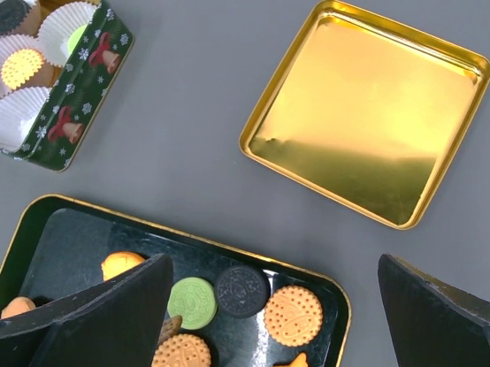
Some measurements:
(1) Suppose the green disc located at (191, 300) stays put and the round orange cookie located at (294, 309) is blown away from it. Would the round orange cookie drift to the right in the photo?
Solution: Yes.
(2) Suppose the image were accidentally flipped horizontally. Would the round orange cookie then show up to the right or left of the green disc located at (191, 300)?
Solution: Left.
